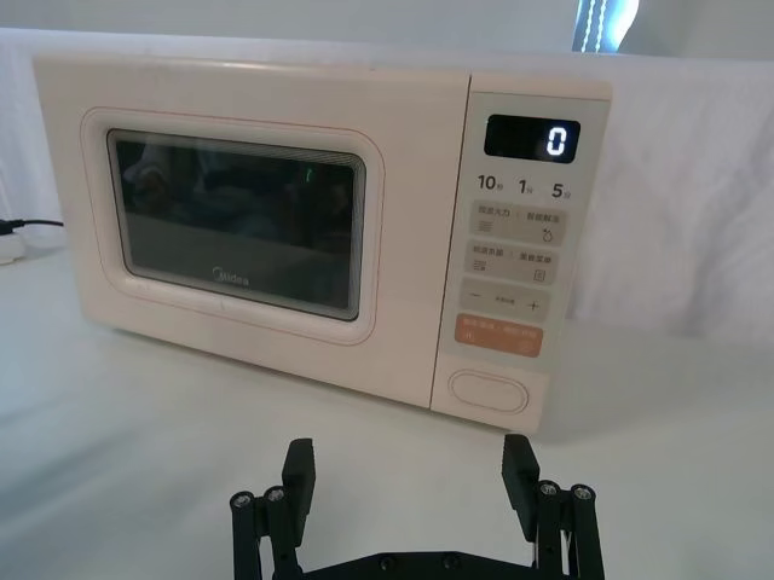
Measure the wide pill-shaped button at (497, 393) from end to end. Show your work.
Actual span ≈ 5.8 cm
Edge pixels: (449, 381), (528, 401)
Span in pixels = √((528 − 449)² + (401 − 381)²) = 81 px
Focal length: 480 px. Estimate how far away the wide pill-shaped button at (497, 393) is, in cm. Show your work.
Depth = focal length × actual span / span in pixels = 480 × 5.8 / 81 = 34.4 cm
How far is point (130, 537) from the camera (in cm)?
26.4
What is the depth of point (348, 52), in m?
0.637
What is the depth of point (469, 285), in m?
0.324
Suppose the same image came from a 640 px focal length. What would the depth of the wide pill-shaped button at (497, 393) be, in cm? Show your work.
Depth = focal length × actual span / span in pixels = 640 × 5.8 / 81 = 45.8 cm
